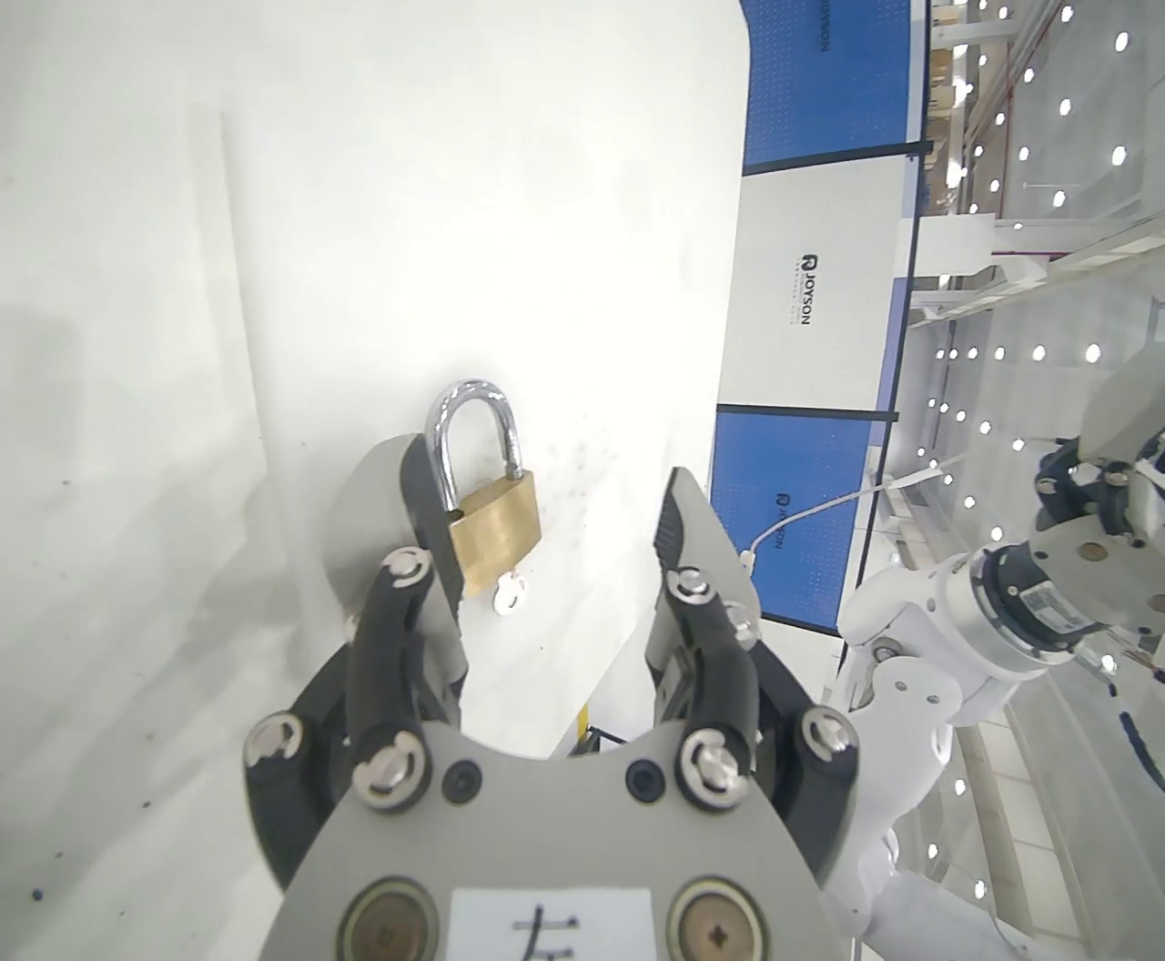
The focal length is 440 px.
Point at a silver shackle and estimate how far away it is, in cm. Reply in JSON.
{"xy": [462, 391], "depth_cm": 14.5}
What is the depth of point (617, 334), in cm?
25.5
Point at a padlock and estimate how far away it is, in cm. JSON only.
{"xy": [495, 525], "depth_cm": 15.9}
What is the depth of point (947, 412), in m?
4.648
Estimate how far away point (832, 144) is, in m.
2.383
